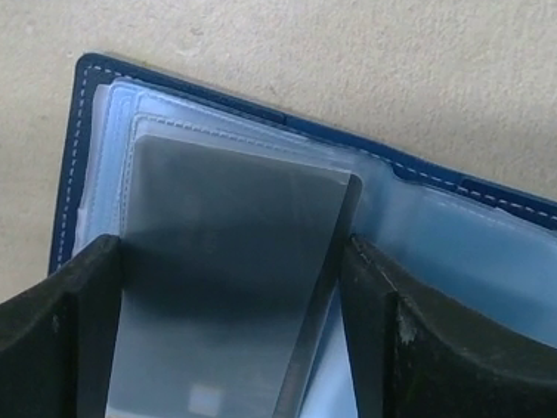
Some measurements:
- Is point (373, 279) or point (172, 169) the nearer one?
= point (373, 279)
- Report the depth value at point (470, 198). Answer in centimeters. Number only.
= 13.9
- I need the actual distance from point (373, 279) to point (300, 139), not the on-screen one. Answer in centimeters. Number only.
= 4.2
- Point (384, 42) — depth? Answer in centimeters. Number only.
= 13.5
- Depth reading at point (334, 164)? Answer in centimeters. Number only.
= 13.5
